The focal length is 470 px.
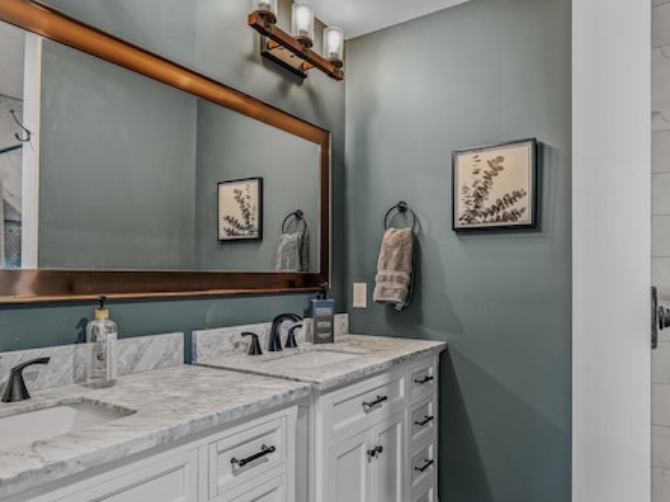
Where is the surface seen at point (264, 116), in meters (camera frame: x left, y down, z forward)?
(0.29, -0.57, 2.10)

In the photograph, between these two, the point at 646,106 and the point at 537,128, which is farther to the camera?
the point at 537,128

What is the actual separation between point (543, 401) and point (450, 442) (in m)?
0.49

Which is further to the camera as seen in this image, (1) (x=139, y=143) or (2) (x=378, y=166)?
(2) (x=378, y=166)

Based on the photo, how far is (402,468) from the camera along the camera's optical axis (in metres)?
1.80

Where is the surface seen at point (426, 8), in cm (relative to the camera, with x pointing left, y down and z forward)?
(-44, -115, 230)

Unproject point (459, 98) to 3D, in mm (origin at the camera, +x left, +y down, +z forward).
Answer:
(-587, -708, 2208)

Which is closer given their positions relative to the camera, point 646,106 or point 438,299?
point 646,106

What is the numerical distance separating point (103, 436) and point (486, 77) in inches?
79.2

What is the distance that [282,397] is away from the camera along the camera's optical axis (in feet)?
4.14

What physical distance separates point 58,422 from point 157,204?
76 cm

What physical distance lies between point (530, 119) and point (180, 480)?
1.86 metres

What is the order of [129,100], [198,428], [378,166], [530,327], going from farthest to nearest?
[378,166]
[530,327]
[129,100]
[198,428]

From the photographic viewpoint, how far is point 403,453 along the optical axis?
182 cm

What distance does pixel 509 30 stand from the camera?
82.4 inches

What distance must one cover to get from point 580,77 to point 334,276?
1764mm

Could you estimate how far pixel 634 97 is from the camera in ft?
2.37

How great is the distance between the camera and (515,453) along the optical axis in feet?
6.38

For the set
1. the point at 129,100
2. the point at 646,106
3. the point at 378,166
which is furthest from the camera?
the point at 378,166

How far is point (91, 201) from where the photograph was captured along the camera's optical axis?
1.52m

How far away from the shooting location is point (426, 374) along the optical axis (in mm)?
2019

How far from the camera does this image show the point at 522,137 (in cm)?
202

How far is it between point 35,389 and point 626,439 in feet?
4.60
